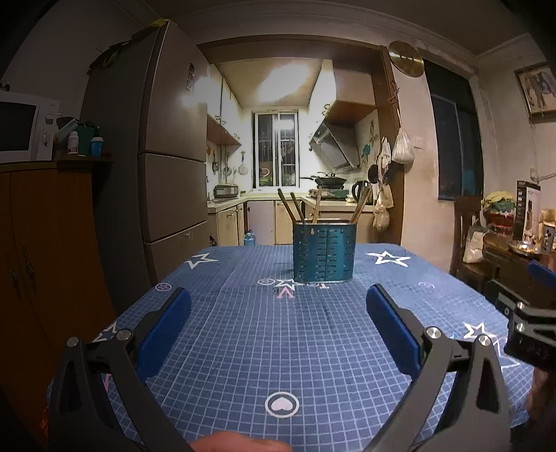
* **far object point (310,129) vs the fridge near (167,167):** Point (310,129)
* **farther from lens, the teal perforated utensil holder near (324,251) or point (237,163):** Point (237,163)
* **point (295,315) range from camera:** 36 centimeters
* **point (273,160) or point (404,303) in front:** Point (404,303)
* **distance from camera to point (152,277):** 75 centimeters
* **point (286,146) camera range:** 348 centimeters
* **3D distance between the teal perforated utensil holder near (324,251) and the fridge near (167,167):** 74 centimeters
